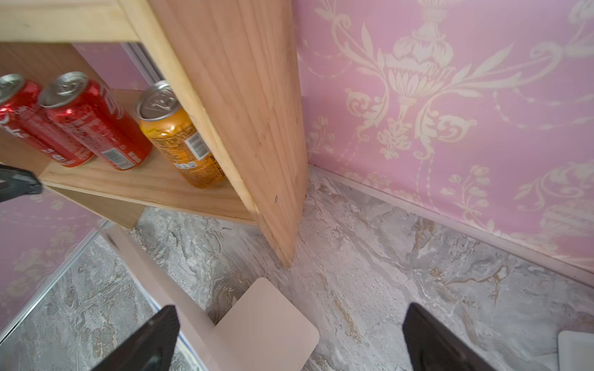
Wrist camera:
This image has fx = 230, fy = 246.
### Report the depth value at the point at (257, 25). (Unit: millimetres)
179 millimetres.

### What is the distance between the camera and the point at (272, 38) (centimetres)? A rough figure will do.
21 centimetres.

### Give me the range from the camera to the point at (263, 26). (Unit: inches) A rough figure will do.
8 inches.

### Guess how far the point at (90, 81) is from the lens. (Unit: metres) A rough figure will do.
0.26 metres.

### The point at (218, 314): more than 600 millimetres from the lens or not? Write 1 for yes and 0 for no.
0

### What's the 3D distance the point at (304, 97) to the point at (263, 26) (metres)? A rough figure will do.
0.24 metres.

